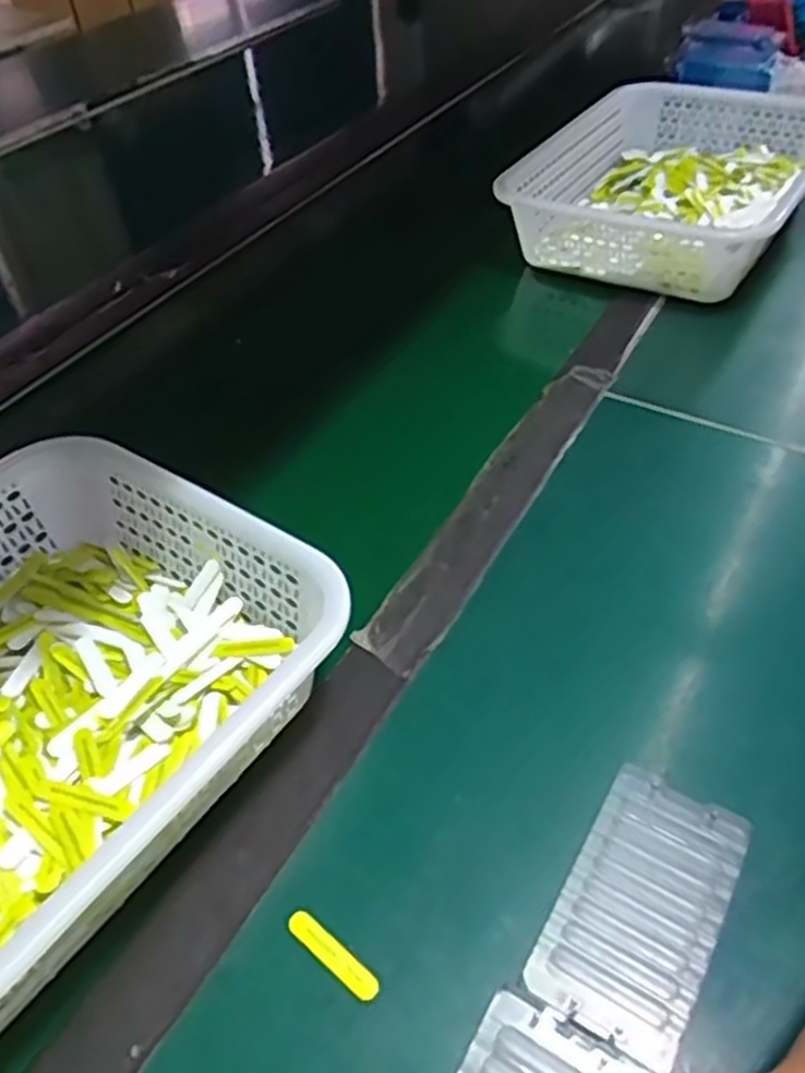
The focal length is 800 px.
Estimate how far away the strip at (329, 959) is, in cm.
36.5
